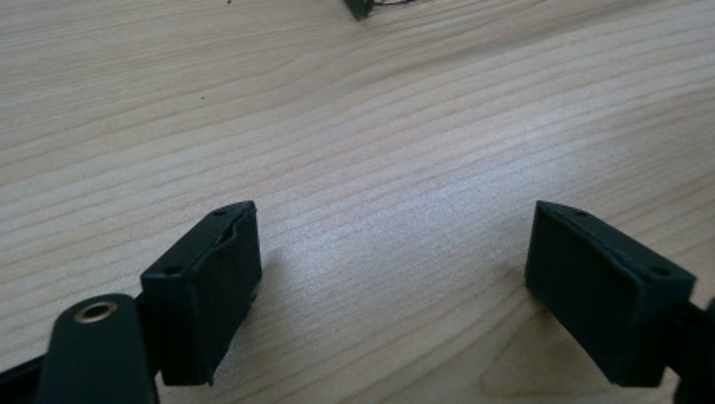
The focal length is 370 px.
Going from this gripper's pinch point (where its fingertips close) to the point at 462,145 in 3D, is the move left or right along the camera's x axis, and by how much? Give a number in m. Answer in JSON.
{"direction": "right", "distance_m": 0.026}

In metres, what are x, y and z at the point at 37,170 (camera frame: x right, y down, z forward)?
(-0.105, -0.010, 0.120)

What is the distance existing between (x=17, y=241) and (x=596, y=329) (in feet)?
0.50

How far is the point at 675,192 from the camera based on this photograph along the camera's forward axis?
116mm

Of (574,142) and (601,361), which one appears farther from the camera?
(574,142)

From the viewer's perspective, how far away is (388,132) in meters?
0.13

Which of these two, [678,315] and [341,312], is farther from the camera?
[341,312]

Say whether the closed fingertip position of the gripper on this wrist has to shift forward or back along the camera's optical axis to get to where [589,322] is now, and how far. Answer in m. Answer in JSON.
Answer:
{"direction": "back", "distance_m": 0.042}

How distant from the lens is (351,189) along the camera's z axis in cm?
11.7

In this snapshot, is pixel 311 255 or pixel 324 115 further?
pixel 324 115

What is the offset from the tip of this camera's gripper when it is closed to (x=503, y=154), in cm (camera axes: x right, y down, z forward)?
(3.9, -2.3, 1.1)

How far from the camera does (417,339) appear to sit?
0.10 m

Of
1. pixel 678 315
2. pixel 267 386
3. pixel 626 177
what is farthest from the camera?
pixel 626 177

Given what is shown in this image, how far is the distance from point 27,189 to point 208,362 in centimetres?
9.9

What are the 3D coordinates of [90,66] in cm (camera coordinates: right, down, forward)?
(-10.5, -5.3, 14.3)

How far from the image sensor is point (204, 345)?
0.07 m

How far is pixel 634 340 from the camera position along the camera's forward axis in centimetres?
6.2

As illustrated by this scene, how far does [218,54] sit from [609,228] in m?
0.14

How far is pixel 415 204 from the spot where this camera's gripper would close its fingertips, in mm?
10

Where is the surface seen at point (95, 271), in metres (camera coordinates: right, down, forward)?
(-0.075, 0.020, 0.104)

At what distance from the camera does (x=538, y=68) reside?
0.14 m

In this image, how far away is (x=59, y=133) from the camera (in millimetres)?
127

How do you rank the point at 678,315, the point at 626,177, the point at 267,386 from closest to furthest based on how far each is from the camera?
the point at 678,315 < the point at 267,386 < the point at 626,177

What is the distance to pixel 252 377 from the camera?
0.300 feet

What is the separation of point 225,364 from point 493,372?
0.224ft

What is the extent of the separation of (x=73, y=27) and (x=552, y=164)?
19.9cm

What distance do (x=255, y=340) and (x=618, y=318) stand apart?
0.266 ft
